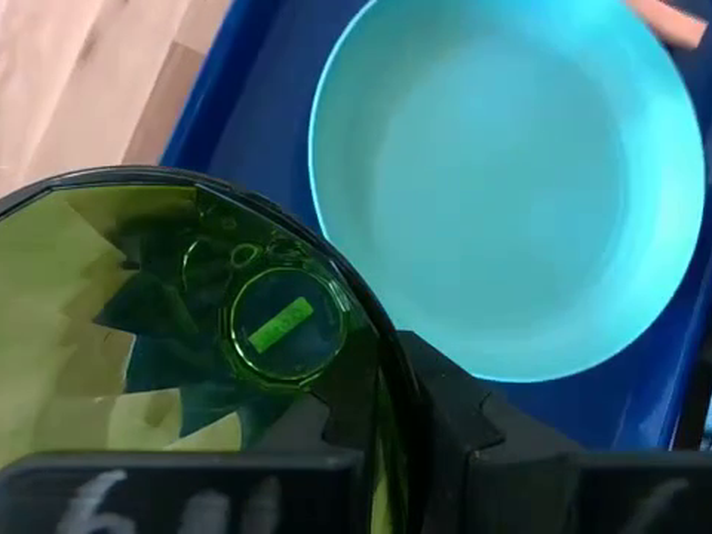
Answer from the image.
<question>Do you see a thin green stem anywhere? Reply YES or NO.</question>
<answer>NO.</answer>
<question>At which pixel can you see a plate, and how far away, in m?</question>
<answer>x=505, y=177, 0.32 metres</answer>
